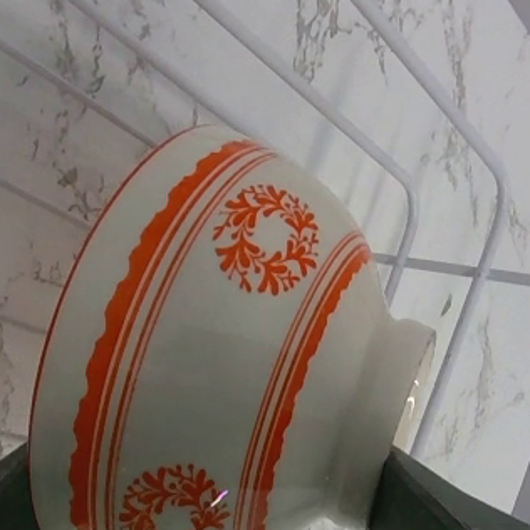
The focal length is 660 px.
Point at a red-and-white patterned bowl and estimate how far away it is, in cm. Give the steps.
Pixel: (228, 373)
Edge pixels: (59, 306), (389, 444)
Apparent span = sqrt((389 - 59)^2 + (444 - 306)^2) = 358 px
True span: about 6.5 cm
Distance = focal length * true span / apparent span = 660 * 6.5 / 358 = 12.0 cm
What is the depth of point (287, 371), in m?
0.115
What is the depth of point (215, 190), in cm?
12.1
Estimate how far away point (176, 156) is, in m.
0.123
